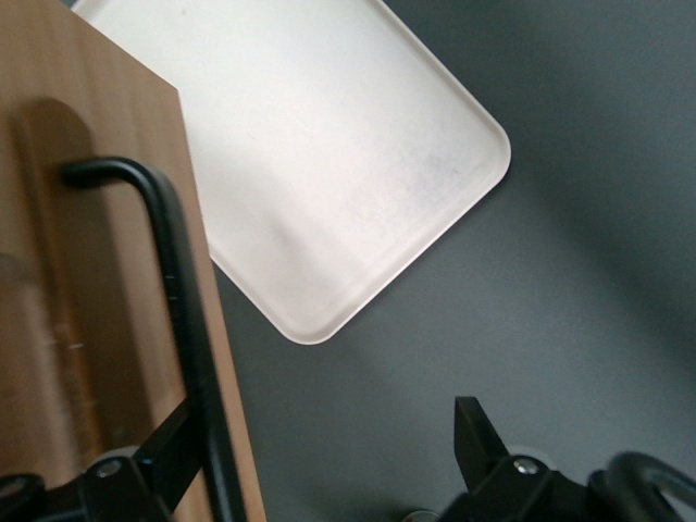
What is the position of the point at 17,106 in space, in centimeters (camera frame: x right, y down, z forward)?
(-10.4, -4.8, 12.9)

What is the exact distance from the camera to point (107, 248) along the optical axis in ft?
0.501

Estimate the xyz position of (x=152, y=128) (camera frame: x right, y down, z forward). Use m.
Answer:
(-0.094, -0.062, 0.196)

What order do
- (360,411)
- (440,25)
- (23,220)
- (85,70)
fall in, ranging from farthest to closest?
(360,411)
(440,25)
(85,70)
(23,220)

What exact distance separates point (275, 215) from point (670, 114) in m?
0.357

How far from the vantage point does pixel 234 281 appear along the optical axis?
1.312ft

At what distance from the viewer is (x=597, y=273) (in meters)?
0.374

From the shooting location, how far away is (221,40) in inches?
15.05

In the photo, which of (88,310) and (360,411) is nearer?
(88,310)

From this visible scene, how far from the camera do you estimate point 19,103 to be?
129mm

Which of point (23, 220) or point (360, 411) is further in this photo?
point (360, 411)

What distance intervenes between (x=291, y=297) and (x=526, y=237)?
22.3cm

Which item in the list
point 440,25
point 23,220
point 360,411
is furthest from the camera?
point 360,411

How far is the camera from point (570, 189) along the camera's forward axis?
369mm

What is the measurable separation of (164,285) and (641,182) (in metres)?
0.397

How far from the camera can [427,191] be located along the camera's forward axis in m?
0.380

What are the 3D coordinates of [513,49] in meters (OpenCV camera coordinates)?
(0.140, -0.185, 0.362)

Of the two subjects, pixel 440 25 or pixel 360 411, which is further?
pixel 360 411

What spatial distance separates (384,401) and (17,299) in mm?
333

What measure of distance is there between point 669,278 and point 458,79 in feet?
0.846

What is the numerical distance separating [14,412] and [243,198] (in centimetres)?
29.7

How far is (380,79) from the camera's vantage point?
37.4 centimetres

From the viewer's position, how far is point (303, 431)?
16.19 inches
